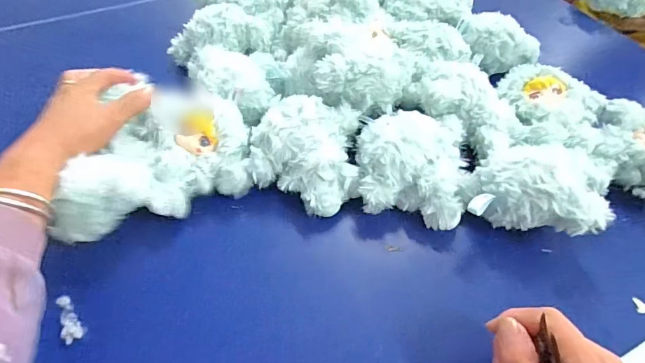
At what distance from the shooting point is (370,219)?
0.411m

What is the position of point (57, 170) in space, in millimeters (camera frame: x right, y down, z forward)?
(-229, -9, 349)

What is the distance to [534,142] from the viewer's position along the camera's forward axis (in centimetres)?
43.0

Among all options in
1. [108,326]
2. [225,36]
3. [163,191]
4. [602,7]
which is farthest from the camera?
[602,7]

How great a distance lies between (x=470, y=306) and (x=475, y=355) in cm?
4.1

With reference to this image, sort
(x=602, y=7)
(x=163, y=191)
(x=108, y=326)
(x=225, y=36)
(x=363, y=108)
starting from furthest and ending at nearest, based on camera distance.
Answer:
(x=602, y=7)
(x=225, y=36)
(x=363, y=108)
(x=163, y=191)
(x=108, y=326)

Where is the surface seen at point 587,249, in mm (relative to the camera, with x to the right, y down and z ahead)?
(257, 66, 401)

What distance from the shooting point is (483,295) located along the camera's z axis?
1.193 feet

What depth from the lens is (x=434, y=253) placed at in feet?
1.284

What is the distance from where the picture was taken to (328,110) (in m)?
0.424

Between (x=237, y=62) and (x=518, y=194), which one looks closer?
(x=518, y=194)

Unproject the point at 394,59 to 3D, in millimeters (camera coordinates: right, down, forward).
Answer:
(78, -133, 443)

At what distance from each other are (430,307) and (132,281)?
0.272 meters

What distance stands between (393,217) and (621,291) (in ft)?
0.692

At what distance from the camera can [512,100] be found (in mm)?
472

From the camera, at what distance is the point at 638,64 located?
1.939 feet

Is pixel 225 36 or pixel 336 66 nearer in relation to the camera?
pixel 336 66

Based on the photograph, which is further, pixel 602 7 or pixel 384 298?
pixel 602 7

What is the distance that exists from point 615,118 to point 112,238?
1.783 ft

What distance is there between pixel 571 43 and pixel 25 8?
1.136 meters

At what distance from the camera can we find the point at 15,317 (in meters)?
0.252

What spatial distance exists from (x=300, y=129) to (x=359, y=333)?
19.7 cm

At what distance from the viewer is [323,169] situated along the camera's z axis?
0.395 metres
